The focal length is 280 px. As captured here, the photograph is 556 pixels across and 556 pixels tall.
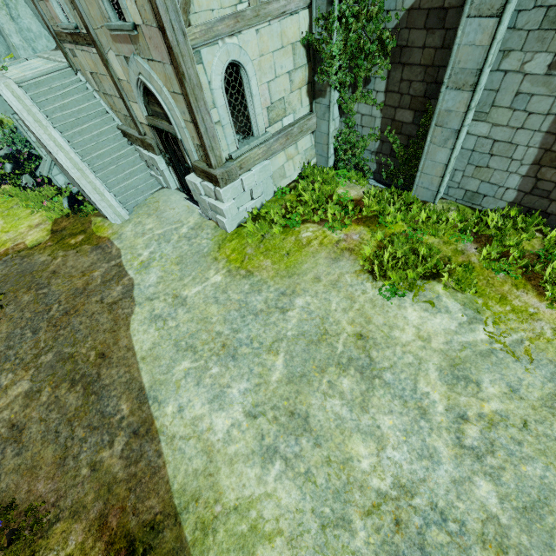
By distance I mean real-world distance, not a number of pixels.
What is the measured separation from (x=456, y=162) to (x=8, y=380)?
12172 millimetres

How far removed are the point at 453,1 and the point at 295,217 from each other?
5.46 m

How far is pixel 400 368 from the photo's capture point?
17.3 feet

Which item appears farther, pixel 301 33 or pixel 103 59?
pixel 103 59

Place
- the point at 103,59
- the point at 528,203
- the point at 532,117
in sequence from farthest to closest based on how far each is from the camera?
the point at 103,59
the point at 528,203
the point at 532,117

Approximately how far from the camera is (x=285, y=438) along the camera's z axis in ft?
16.1

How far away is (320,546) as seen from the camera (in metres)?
3.99

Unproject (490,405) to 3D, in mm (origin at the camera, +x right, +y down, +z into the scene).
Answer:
(3489, 2091, 4566)

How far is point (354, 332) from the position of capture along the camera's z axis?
592 centimetres

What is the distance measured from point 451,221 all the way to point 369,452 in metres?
5.74

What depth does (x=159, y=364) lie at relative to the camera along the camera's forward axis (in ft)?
20.3

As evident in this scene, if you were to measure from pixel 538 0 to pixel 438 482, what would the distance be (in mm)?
8263

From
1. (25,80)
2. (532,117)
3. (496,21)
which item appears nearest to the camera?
(496,21)

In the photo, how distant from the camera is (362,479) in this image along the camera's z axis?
14.4 feet

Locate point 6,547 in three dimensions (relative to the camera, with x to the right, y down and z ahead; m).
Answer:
(-4.43, 4.40, 4.53)

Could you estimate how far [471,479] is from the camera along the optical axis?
13.5ft

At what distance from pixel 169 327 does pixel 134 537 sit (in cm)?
375

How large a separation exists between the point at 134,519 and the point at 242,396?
2.48 metres

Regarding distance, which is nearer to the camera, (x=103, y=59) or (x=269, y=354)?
(x=269, y=354)

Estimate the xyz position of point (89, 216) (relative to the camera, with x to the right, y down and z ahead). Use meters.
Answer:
(-7.17, -2.32, 10.55)

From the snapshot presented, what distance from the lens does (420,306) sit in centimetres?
584

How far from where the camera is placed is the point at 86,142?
10.3m

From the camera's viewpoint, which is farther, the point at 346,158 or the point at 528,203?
the point at 346,158
